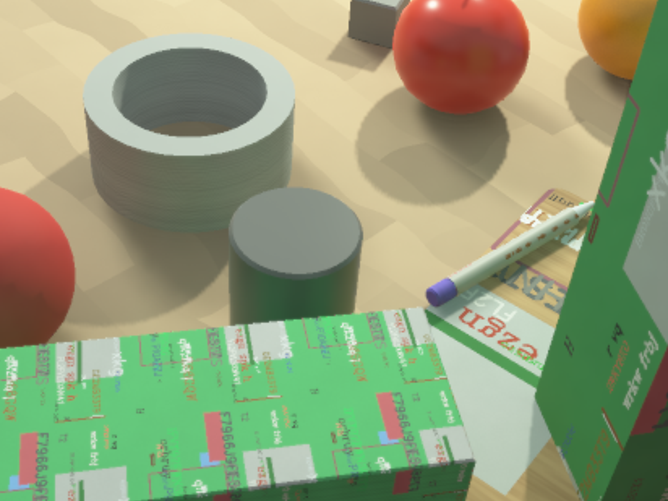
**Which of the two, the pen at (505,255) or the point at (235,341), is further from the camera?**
The pen at (505,255), I'd say.

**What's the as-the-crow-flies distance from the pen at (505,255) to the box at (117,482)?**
24.0 cm

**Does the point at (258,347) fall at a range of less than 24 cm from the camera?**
no

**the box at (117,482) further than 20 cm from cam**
yes

